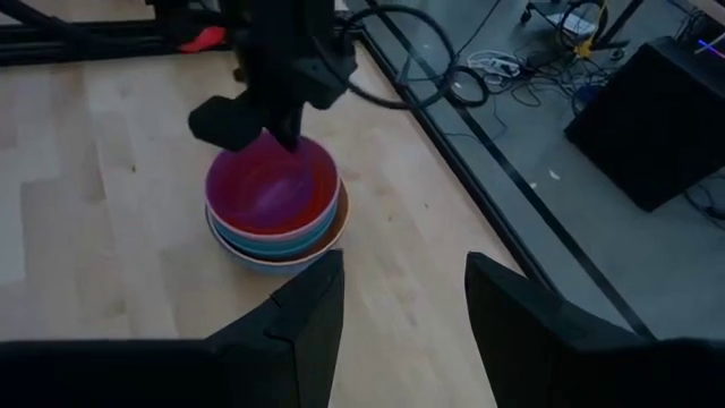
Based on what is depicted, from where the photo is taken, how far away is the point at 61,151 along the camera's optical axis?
49.8 cm

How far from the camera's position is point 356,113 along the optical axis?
67.8cm

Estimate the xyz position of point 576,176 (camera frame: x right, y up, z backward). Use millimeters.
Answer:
(1130, 158, -1947)

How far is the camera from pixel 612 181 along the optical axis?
198.5cm

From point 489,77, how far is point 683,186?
1.158 meters

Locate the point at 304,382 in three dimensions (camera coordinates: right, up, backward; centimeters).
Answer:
(-1.1, -3.2, -6.6)

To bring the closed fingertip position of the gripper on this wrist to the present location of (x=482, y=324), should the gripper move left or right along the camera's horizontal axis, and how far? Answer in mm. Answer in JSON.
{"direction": "right", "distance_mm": 19}

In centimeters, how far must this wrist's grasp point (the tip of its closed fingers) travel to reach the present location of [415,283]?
41.7

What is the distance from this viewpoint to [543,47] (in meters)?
2.667

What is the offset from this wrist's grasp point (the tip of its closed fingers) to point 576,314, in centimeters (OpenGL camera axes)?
(2.8, -0.1, 4.2)

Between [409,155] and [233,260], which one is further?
[409,155]

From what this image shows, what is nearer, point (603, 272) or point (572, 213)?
point (603, 272)

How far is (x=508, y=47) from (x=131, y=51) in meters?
2.544

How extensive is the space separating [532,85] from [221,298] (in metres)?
2.458

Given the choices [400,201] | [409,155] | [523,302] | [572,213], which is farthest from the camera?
[572,213]

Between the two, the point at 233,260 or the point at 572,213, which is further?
the point at 572,213

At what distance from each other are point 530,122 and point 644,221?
77.3cm

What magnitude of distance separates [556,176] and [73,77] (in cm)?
198.4

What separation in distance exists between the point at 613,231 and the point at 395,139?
1.630 metres

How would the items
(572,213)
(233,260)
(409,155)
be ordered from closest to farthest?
(233,260) < (409,155) < (572,213)

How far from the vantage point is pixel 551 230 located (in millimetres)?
1691

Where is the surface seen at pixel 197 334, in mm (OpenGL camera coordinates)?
(-186, -145, -411)

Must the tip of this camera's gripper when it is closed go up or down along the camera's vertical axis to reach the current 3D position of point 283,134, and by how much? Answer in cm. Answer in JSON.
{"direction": "up", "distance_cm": 9.6}

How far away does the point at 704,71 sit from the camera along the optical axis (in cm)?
155.4

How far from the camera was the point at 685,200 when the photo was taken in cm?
205.0

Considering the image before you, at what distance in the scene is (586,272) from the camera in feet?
5.244

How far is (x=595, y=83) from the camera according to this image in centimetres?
240.1
